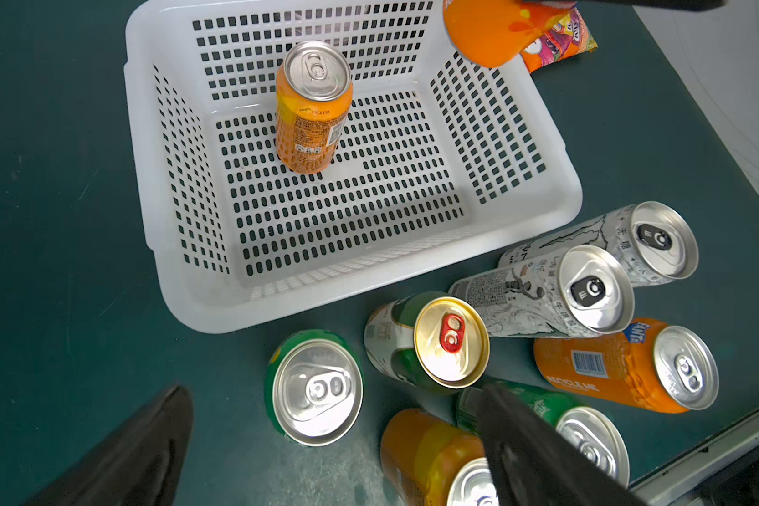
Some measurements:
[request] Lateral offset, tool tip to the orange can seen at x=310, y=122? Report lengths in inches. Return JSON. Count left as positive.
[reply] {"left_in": 0.8}
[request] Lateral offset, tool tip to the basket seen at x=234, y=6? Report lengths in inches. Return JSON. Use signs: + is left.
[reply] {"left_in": 3.5}
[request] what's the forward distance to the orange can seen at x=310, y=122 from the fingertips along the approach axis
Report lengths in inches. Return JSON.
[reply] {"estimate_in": 7.8}
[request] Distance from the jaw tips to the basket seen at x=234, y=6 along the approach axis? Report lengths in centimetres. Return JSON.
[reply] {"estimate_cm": 26.5}
